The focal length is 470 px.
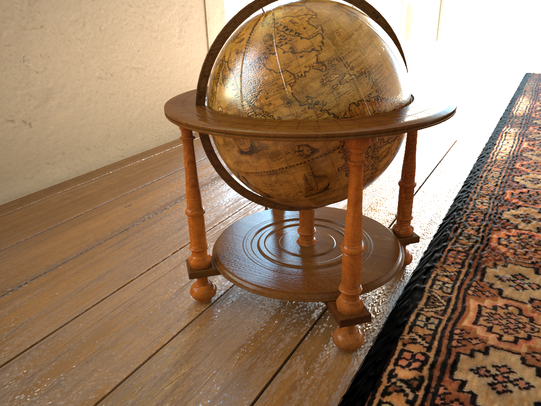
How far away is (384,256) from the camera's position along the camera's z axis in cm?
227

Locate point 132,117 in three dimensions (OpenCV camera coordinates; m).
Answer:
(-1.37, -0.94, 4.64)

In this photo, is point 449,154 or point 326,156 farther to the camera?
point 449,154

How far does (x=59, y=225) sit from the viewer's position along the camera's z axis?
10.7ft

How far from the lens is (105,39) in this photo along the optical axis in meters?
4.20

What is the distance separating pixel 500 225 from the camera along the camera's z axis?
3.01 meters

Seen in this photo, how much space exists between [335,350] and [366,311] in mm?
238

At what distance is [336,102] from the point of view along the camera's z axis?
1.70 m

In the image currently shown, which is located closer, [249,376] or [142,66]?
[249,376]

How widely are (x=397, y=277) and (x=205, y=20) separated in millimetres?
4011

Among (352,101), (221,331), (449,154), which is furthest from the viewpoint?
(449,154)

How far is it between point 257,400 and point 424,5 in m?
16.1

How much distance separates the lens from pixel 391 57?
1.83 m

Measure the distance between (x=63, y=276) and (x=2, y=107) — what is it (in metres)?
1.67

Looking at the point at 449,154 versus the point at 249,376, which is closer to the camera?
the point at 249,376

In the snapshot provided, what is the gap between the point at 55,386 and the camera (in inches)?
74.2

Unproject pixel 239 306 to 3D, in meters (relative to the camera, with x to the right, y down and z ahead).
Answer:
(-0.16, 0.47, 2.34)

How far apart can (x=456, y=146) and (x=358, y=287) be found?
131 inches

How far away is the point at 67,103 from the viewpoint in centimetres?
399

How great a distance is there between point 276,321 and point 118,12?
3403 millimetres

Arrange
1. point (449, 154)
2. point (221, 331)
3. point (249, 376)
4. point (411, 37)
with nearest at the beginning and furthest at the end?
point (249, 376) → point (221, 331) → point (449, 154) → point (411, 37)

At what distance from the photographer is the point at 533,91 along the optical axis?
710 cm

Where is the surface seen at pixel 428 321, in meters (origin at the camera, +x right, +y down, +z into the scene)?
(0.72, 0.50, 2.14)
